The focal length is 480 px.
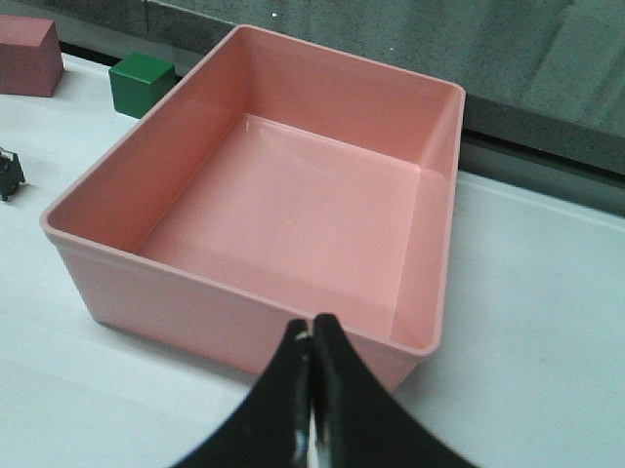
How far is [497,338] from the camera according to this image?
0.40 m

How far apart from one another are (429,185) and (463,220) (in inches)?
2.56

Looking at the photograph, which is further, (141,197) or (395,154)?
(395,154)

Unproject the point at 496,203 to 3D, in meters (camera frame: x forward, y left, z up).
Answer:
(0.523, -0.203, 0.021)

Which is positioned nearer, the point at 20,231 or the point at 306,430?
the point at 306,430

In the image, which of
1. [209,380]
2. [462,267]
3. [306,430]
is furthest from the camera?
[462,267]

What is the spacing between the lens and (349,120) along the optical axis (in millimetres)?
530

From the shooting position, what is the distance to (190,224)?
1.388 feet

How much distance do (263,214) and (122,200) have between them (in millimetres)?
132

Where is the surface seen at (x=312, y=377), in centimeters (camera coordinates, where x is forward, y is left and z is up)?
(9.1, -0.1, -2.9)

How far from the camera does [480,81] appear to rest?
51.1 cm

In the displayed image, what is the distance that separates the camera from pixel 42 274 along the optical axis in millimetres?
368

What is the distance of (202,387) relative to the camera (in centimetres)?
32.6

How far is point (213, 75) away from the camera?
451 mm

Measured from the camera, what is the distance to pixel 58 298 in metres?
0.36

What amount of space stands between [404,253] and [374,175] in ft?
0.36

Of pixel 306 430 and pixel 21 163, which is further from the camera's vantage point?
pixel 21 163

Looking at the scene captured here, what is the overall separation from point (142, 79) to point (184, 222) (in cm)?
16.9

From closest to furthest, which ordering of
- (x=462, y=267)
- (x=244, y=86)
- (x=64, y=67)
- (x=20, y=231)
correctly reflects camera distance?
(x=20, y=231)
(x=462, y=267)
(x=244, y=86)
(x=64, y=67)

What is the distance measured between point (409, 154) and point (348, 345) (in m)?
0.46

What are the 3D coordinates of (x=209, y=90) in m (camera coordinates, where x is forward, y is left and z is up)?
(0.449, 0.093, 0.124)

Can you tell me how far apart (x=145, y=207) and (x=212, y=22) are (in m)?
0.23

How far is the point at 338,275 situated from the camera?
41.2 cm
